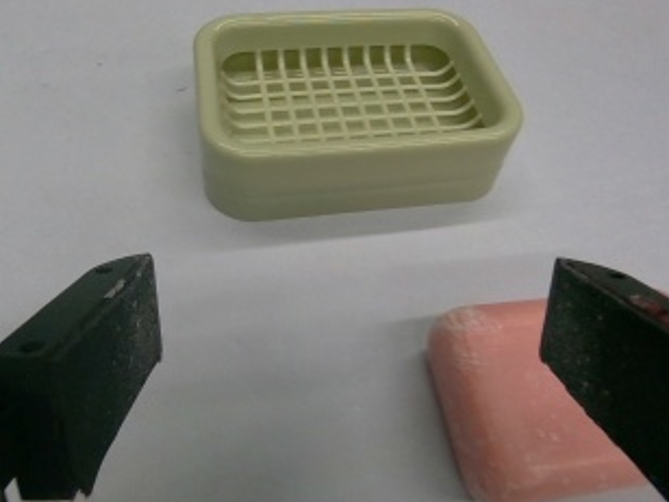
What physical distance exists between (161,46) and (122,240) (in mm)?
116

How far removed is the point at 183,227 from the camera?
0.570ft

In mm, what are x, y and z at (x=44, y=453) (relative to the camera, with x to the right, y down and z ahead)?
(-39, 27, 59)

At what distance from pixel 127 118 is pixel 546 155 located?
188mm

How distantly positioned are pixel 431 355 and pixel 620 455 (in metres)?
0.053

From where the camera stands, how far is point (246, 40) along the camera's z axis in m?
0.197

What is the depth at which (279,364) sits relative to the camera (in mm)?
151

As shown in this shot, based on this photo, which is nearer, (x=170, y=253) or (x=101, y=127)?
(x=170, y=253)

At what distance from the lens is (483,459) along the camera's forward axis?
0.124 metres

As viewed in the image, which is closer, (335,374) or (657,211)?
(335,374)

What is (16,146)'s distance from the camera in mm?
184

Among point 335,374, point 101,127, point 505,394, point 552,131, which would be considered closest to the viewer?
point 505,394

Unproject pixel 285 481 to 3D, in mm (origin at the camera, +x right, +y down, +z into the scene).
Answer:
(-14, 65, 132)

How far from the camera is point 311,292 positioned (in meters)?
0.166

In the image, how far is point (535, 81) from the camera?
0.247 m

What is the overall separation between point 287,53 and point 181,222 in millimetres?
91

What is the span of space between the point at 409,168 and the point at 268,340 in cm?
8.0

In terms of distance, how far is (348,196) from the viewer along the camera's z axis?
0.588 ft

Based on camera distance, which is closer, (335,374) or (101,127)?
(335,374)

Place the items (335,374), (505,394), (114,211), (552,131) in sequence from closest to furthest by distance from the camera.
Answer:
(505,394) < (335,374) < (114,211) < (552,131)

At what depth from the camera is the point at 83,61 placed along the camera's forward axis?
216 mm

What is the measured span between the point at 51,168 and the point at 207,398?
0.115 metres

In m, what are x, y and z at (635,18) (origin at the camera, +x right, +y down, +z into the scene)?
(0.180, -0.139, 0.293)
